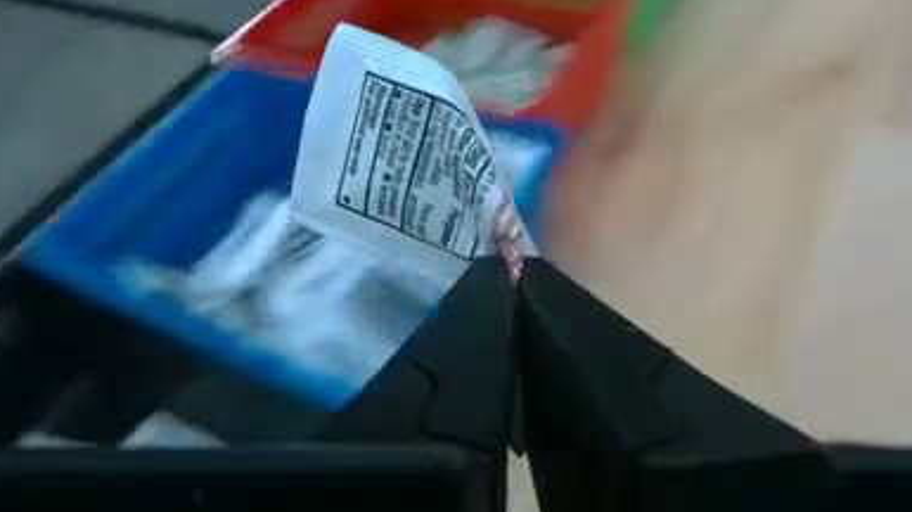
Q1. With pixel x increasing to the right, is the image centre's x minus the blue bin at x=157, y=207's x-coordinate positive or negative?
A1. positive

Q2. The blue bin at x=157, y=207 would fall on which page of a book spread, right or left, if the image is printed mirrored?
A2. right

